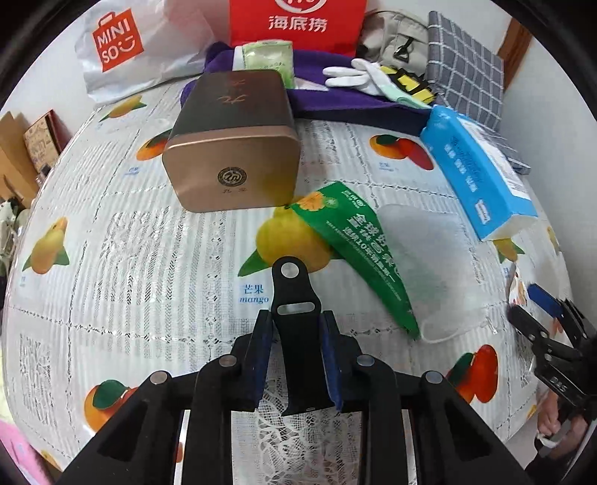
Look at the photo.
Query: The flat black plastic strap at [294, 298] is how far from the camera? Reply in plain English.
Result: Its depth is about 12.2 centimeters.
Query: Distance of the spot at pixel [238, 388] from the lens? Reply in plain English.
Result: The spot at pixel [238, 388] sits about 6.6 centimeters away.
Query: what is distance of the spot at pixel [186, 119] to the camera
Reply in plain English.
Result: That's 11.1 centimeters.
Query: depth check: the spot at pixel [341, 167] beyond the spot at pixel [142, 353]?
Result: Yes.
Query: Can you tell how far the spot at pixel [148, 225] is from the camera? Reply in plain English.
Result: Looks like 14.7 centimeters.
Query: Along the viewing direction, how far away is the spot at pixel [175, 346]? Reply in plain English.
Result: About 11.5 centimeters.
